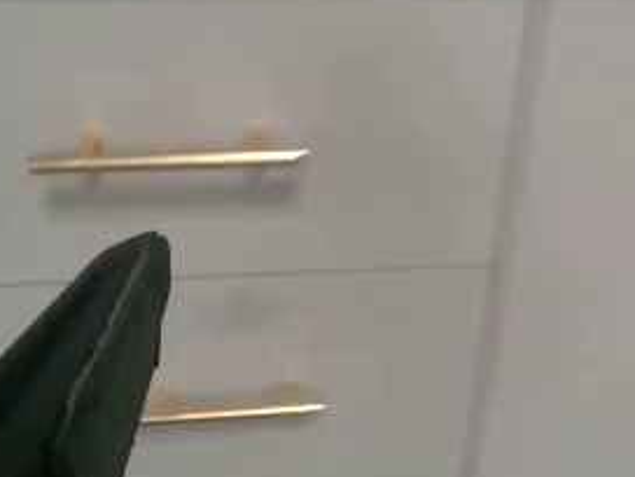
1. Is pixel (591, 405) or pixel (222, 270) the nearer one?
pixel (222, 270)
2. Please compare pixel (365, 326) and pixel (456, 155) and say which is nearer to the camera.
pixel (456, 155)
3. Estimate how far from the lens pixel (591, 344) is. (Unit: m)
0.668
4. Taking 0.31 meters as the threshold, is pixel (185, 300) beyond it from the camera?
Yes
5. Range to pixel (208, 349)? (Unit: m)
0.634
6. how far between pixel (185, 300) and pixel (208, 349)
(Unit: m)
0.060
